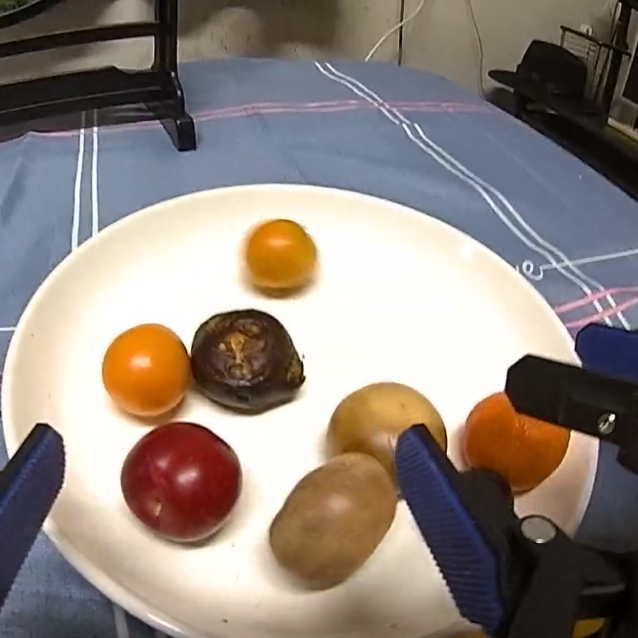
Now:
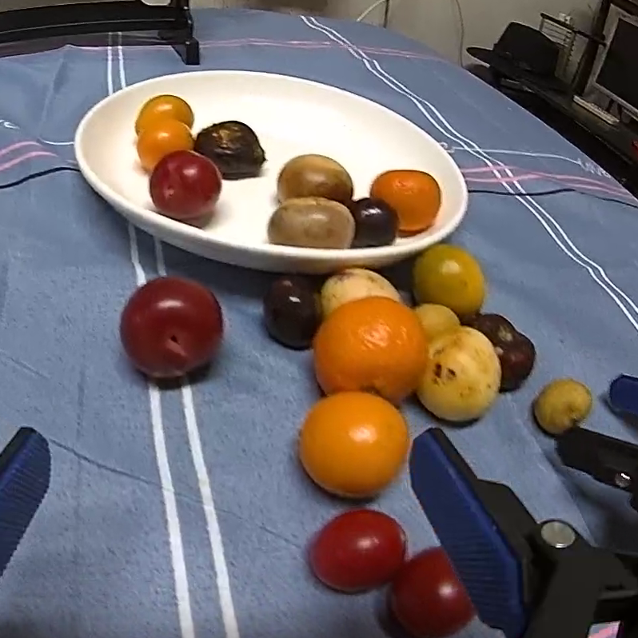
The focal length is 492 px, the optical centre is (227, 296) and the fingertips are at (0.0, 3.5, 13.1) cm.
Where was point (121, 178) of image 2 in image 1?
[76, 423]
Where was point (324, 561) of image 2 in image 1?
out of view
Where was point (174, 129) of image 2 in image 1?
[159, 351]
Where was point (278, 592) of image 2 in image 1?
out of view
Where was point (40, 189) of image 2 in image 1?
out of view
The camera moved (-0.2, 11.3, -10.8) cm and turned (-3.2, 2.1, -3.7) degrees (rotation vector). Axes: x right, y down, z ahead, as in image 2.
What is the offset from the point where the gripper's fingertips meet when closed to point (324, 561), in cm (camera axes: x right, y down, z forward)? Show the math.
Same point in image 1: out of view, so can't triangulate
Estimated depth ≈ 13.2 cm
Right of the camera ≈ 2.9 cm
Down from the camera ≈ 8.1 cm
From the fingertips = (right, down, depth) - fingertips = (2.9, 8.1, 13.2) - (0.0, 3.5, 13.1) = (2.9, 4.6, 0.1) cm
Would closing now pinch that exact spot? no
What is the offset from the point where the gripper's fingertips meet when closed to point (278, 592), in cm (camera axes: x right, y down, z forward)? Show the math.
Same point in image 1: out of view, so can't triangulate
Estimated depth ≈ 13.7 cm
Right of the camera ≈ 1.6 cm
Down from the camera ≈ 9.6 cm
From the fingertips = (right, down, depth) - fingertips = (1.6, 9.6, 13.7) - (0.0, 3.5, 13.1) = (1.6, 6.1, 0.6) cm
Would closing now pinch that exact spot? no
